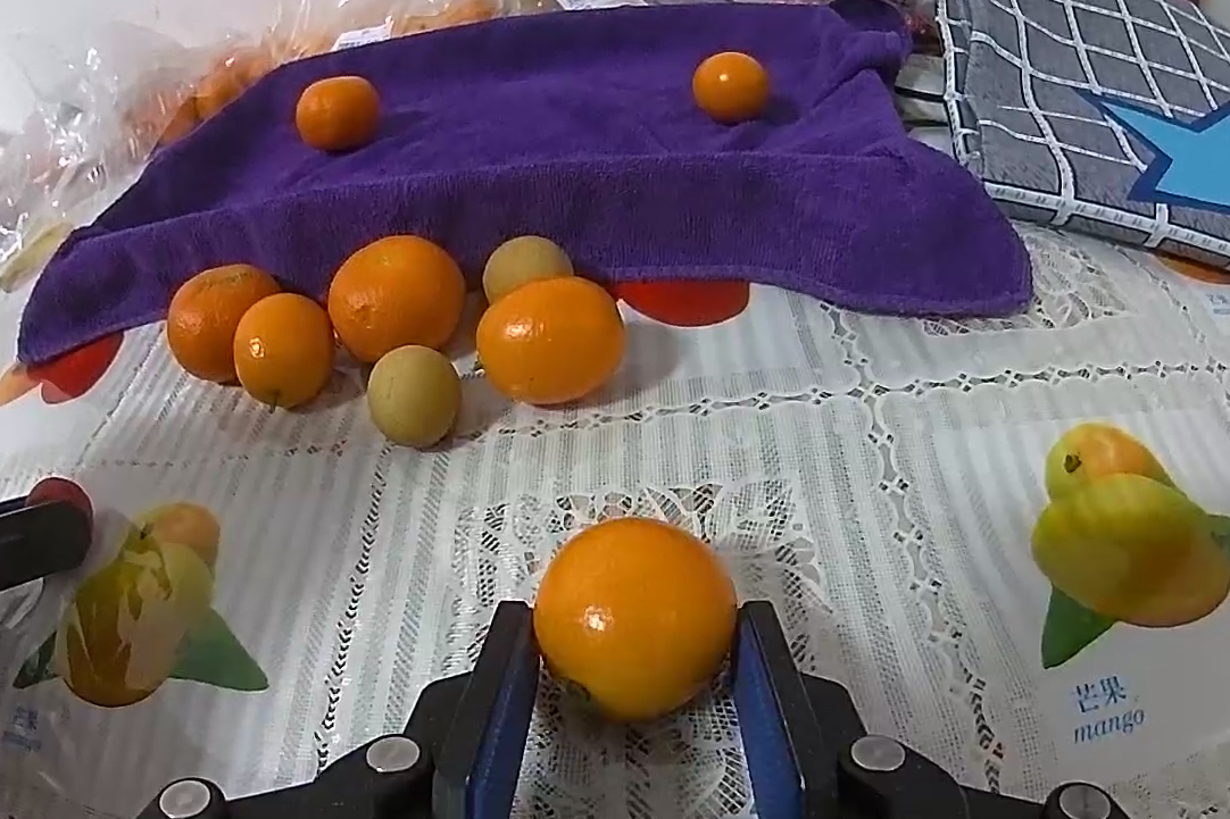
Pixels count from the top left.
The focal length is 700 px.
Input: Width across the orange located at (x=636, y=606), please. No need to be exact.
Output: 3 centimeters.
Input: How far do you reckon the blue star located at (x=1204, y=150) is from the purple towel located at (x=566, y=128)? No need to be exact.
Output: 30 centimeters.
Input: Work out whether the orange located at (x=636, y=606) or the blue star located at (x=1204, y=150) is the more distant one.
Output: The blue star.
